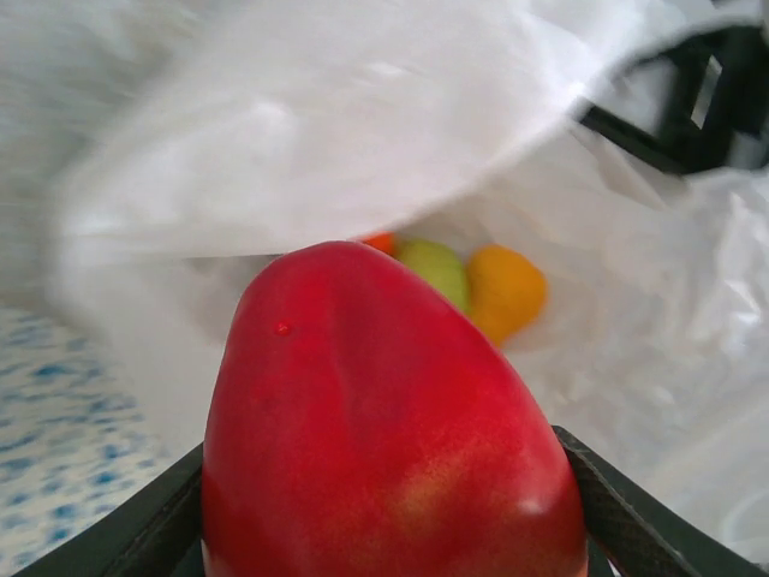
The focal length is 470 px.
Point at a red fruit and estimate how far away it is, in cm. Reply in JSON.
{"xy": [380, 447], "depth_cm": 6.6}
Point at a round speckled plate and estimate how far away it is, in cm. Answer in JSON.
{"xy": [78, 451], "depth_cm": 22.6}
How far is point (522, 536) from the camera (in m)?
0.063
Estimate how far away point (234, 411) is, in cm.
7.3
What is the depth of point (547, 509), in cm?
6.6
